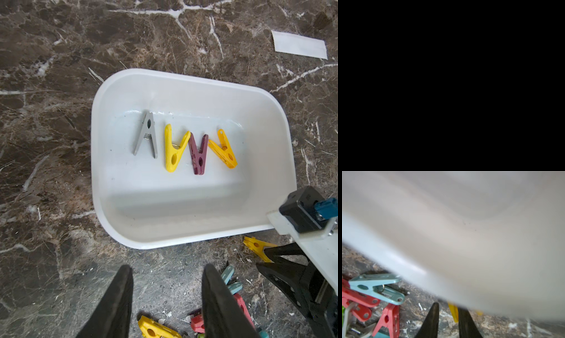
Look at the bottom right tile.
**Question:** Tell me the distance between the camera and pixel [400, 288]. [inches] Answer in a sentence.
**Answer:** The range from the camera to pixel [400, 288] is 3.9 inches.

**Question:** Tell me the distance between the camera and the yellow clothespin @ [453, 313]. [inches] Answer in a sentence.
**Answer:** The range from the camera to the yellow clothespin @ [453, 313] is 3.6 inches.

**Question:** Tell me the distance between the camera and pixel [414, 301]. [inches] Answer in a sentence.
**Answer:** The range from the camera to pixel [414, 301] is 4.1 inches.

